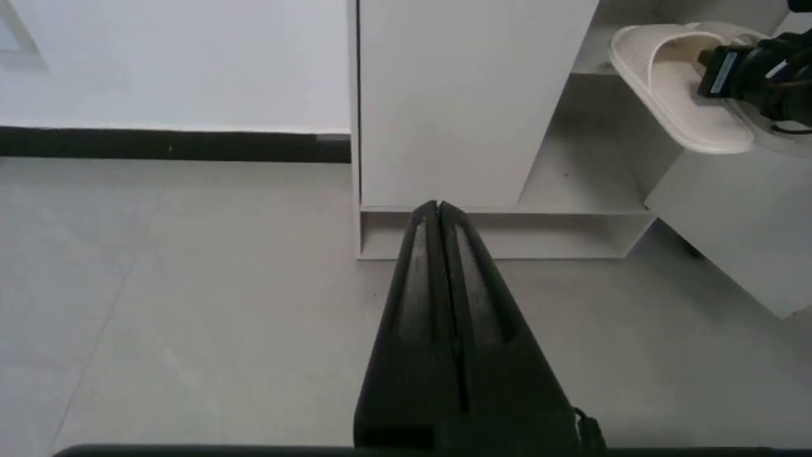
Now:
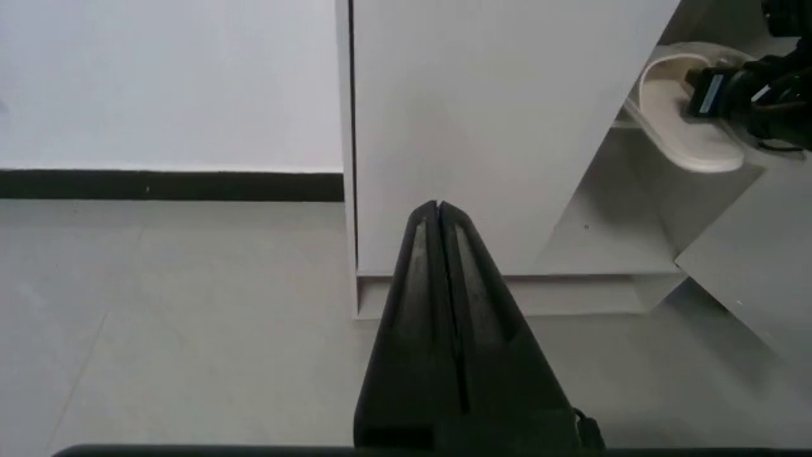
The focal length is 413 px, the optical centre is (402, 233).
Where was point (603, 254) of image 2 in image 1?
[579, 196]
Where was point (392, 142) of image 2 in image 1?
[393, 78]
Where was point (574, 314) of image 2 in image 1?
[555, 256]
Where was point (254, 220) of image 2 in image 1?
[267, 177]
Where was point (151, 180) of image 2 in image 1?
[174, 141]
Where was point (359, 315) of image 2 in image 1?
[362, 254]
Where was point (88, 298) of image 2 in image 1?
[120, 242]
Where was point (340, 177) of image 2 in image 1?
[347, 141]
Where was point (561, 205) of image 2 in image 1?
[537, 140]
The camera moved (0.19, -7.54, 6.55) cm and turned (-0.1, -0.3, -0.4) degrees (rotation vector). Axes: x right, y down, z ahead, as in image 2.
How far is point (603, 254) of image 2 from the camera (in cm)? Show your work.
Same point in image 1: (579, 196)
Lens distortion: small
Corrected for the turn = (579, 196) rotated by (0.1, 0.3, 0.4) degrees = (582, 196)
Shift in y = 196 − 254 = -58 px
Pixels from centre = 196 − 233 = -37 px
Depth = (focal length × move down − pixels from centre × move ahead) ÷ shift = (413 × (-7.54) − (-37) × 6.55) ÷ (-58) = (-3114.02 − (-242.35)) ÷ (-58) = -2871.67 ÷ (-58) = 49.5 cm
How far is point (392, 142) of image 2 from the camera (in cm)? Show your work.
Same point in image 1: (393, 78)
Lens distortion: small
Corrected for the turn = (393, 78) rotated by (0.1, 0.3, 0.4) degrees = (396, 77)
Shift in y = 77 − 142 = -65 px
Pixels from centre = 77 − 233 = -156 px
Depth = (focal length × move down − pixels from centre × move ahead) ÷ shift = (413 × (-7.54) − (-156) × 6.55) ÷ (-65) = (-3114.02 − (-1021.8)) ÷ (-65) = -2092.22 ÷ (-65) = 32.2 cm
